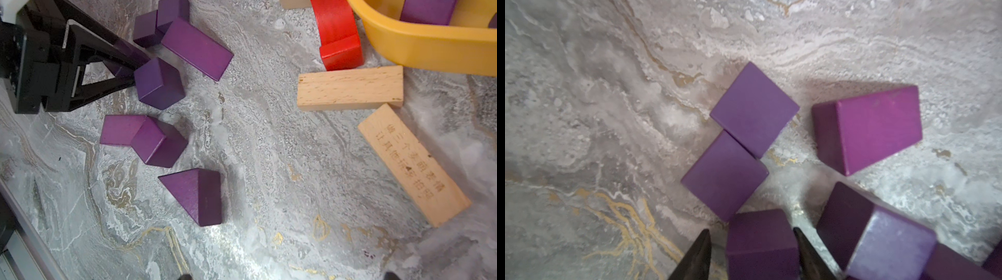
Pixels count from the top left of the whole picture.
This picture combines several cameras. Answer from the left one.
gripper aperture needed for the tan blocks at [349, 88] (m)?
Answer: ~0.027 m
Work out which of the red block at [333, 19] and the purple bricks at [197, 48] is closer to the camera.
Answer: the red block
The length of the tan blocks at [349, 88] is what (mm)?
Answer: ~74 mm
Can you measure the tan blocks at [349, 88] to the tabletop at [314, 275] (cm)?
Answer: ~12.7 cm
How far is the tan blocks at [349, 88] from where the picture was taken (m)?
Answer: ~0.189 m
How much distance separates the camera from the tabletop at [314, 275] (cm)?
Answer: ~18.6 cm
